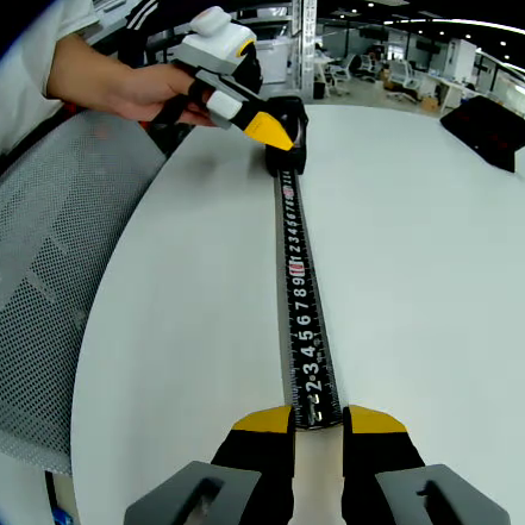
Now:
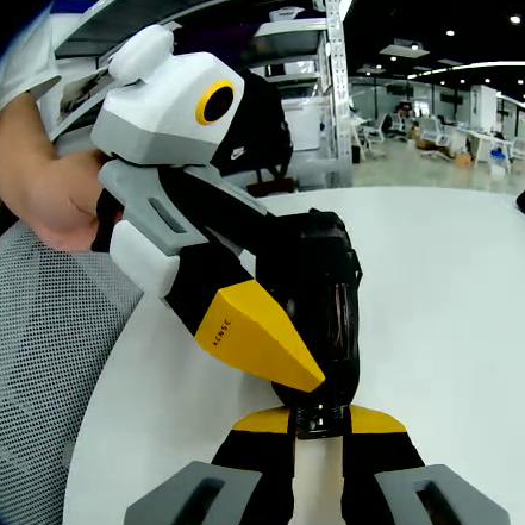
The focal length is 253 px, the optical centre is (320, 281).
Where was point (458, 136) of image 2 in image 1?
[428, 81]
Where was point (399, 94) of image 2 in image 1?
[372, 38]
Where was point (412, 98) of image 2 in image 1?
[386, 42]
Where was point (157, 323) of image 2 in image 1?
[182, 169]
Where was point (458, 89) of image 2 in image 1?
[436, 40]
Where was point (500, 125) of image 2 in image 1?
[475, 78]
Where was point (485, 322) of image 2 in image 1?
[385, 161]
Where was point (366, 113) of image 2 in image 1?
[334, 53]
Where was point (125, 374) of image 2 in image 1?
[162, 193]
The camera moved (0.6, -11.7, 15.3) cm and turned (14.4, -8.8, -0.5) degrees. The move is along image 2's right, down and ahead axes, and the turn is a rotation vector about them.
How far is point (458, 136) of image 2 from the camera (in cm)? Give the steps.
Match in image 1: (428, 81)
Lens distortion: too large to triangulate
Estimated depth ≈ 341.8 cm
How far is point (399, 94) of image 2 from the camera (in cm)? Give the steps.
Match in image 1: (372, 38)
Lens distortion: too large to triangulate
Estimated depth ≈ 411.4 cm
